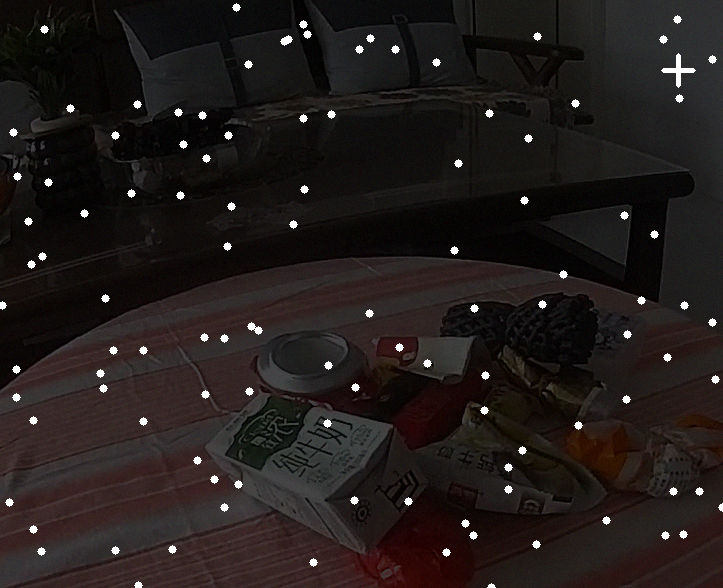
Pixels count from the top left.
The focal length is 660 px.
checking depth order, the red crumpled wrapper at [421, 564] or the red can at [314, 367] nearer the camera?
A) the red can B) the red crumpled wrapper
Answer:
B) the red crumpled wrapper
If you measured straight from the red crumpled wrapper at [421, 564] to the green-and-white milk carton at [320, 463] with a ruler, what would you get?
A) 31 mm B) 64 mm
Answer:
B) 64 mm
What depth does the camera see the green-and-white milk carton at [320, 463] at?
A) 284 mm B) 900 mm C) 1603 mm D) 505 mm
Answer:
A) 284 mm
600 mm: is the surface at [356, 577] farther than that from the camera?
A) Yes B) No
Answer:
B) No
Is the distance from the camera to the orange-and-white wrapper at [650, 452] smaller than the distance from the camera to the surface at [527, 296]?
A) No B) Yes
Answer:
B) Yes
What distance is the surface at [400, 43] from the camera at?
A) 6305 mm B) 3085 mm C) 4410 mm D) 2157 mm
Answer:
D) 2157 mm
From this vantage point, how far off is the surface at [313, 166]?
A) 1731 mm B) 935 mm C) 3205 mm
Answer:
B) 935 mm
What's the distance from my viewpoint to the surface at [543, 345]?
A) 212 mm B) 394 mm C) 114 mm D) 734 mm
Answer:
B) 394 mm
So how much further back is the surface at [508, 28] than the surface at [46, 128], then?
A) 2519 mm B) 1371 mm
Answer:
A) 2519 mm
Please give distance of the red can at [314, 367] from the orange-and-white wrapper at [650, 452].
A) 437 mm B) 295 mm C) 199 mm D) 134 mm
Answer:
C) 199 mm
